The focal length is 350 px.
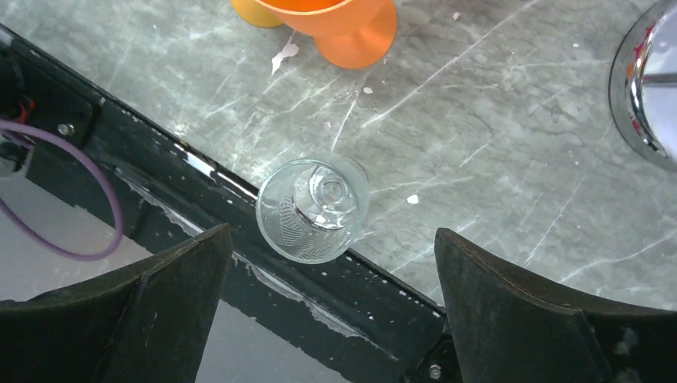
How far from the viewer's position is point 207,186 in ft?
1.144

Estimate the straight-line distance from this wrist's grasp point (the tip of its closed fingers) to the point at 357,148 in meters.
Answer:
0.181

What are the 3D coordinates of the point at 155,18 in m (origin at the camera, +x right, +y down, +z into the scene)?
(-0.182, -0.164, 0.329)

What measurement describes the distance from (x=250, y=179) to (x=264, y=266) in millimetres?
90

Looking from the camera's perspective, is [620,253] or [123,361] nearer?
[123,361]

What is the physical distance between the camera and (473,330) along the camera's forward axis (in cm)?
10.3

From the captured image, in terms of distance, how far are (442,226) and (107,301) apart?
285 millimetres

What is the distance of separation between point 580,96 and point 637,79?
0.121 feet

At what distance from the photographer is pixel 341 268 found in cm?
34.1

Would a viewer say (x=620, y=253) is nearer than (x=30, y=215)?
Yes

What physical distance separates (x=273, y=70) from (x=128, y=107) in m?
0.160

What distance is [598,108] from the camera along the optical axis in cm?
28.5

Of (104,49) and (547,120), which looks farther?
(104,49)

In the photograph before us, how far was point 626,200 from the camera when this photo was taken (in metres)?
0.293

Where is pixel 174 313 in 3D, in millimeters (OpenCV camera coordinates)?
(-50, 36, 100)

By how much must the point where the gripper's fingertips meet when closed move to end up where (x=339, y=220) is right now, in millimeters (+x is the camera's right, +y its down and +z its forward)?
(1, 11, 182)

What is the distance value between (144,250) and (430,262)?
0.977 ft

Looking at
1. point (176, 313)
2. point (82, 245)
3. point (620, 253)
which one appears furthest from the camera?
point (82, 245)

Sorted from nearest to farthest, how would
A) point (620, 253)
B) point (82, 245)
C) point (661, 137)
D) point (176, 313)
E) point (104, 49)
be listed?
point (176, 313), point (661, 137), point (620, 253), point (104, 49), point (82, 245)

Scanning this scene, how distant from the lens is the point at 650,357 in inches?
1.88

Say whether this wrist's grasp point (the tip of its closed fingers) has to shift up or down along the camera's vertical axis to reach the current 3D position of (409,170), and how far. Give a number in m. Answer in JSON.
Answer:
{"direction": "up", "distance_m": 0.037}

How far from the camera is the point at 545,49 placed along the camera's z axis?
0.283 meters

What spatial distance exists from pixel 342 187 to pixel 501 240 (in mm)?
154

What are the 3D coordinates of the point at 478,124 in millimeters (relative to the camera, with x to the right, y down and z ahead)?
(117, -57, 301)

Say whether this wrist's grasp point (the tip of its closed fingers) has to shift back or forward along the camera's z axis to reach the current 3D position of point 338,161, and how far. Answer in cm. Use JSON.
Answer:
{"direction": "forward", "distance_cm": 17.6}

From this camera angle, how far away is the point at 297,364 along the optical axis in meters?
0.363

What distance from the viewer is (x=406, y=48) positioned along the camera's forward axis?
0.299 m
